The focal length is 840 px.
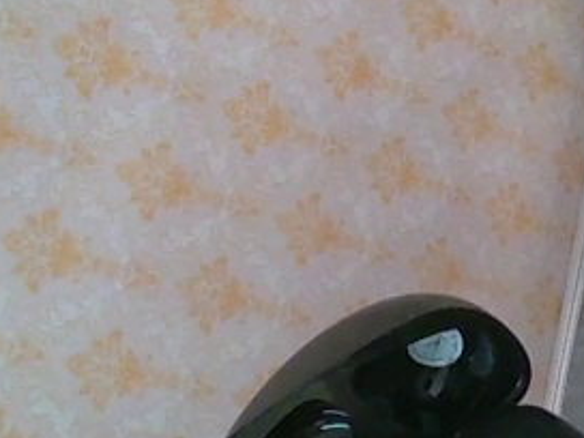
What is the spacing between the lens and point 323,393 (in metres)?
0.109

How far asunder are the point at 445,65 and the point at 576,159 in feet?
0.536

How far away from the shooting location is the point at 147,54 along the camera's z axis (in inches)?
26.36

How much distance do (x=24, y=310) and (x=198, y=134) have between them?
18.0 centimetres

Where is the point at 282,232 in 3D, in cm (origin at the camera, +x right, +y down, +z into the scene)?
(-0.6, 1.2, 68.9)

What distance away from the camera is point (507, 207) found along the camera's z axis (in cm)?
76.7

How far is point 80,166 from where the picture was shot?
644mm

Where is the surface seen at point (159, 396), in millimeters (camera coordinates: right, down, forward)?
(-97, 133, 642)

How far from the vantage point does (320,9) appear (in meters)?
0.722

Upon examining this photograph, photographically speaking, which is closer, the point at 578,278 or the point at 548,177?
the point at 578,278

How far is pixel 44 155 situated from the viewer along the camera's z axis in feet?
2.087

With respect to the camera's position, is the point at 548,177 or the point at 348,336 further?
the point at 548,177

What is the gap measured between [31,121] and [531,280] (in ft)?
1.438

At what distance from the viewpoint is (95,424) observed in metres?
0.624

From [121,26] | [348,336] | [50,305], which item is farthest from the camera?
[121,26]

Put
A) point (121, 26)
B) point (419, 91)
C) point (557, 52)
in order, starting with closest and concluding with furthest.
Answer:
point (121, 26) < point (419, 91) < point (557, 52)

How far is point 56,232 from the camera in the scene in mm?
632

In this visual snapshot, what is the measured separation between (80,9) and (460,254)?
35.6 centimetres

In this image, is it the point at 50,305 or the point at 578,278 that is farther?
the point at 578,278

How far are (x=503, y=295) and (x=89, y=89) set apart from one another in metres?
0.385

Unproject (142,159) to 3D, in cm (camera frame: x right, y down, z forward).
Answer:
(-10.6, -4.1, 65.9)

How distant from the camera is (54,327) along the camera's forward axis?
624 millimetres

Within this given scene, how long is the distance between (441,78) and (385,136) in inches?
3.12
